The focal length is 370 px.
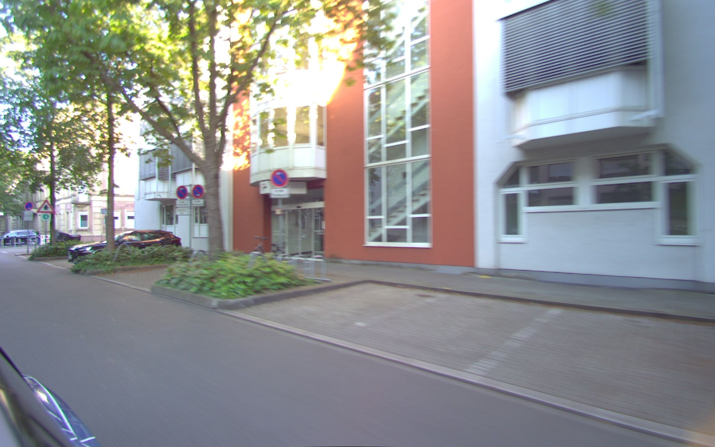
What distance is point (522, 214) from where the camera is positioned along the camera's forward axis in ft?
32.9

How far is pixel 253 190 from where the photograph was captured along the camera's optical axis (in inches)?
721

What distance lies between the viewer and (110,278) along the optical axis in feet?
40.3

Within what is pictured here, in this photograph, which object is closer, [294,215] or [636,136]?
[636,136]

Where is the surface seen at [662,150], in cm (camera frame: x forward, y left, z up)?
(814, -679, 153)

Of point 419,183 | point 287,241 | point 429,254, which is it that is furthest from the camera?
point 287,241

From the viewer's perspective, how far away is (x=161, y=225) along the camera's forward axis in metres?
25.1

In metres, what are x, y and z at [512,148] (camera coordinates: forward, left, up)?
(9.93, -4.30, 1.92)

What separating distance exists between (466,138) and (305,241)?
1109 centimetres

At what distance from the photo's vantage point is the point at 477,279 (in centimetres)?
986

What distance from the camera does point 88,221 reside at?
39.2 meters

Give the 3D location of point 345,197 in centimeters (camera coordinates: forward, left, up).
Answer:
(1422, 25, 93)

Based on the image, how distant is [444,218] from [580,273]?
153 inches

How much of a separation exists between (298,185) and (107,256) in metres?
7.57

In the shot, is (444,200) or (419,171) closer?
(444,200)

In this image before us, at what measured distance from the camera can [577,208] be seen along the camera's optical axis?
9.14m

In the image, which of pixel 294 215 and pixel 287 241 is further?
pixel 294 215

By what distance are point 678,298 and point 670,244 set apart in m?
1.39

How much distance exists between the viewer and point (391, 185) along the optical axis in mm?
15016

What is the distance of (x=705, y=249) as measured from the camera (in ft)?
25.0

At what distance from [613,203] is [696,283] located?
2190 millimetres

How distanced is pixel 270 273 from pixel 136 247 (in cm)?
1116

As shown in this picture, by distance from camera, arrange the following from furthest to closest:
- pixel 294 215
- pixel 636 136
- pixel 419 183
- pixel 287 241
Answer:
pixel 294 215, pixel 287 241, pixel 419 183, pixel 636 136
